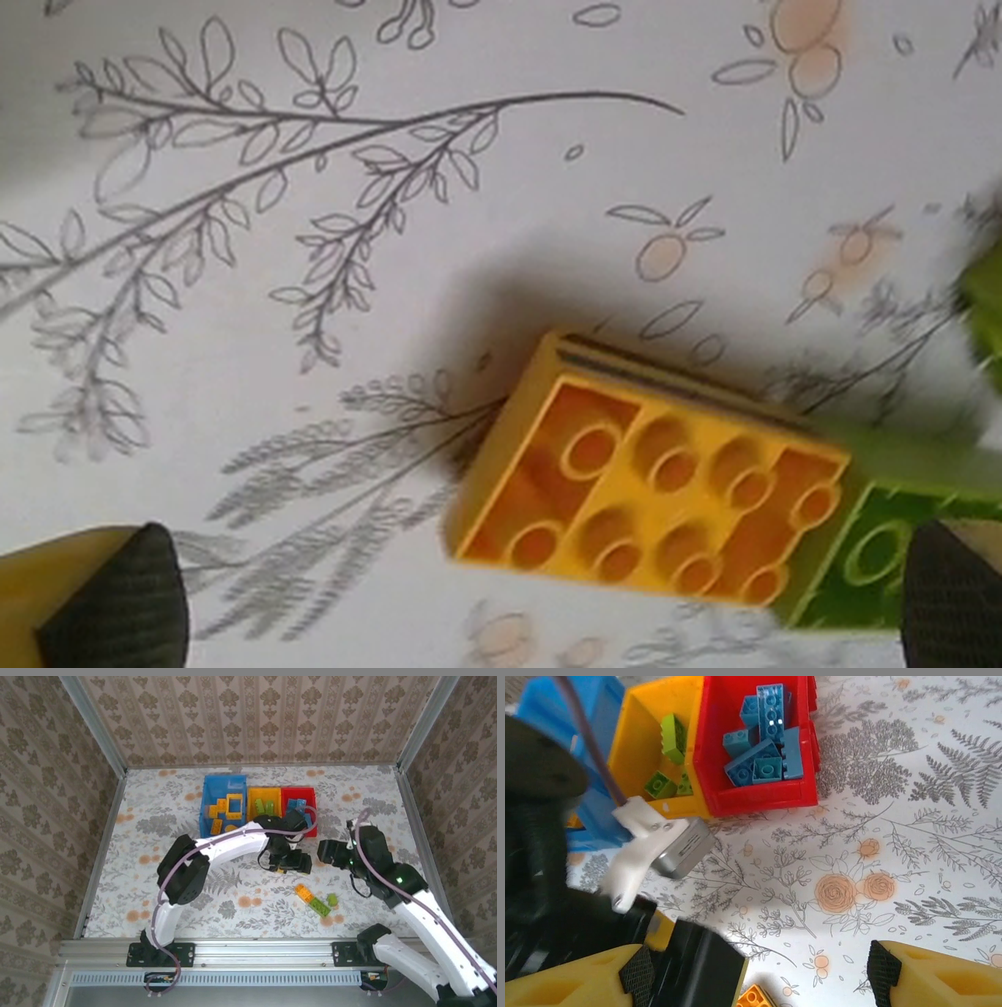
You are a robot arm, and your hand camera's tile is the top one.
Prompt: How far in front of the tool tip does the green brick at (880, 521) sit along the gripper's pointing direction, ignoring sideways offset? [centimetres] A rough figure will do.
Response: Approximately 7cm

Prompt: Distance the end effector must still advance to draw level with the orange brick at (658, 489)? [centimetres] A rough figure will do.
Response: Approximately 5cm

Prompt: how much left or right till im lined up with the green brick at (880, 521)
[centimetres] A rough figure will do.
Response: Right by 6cm

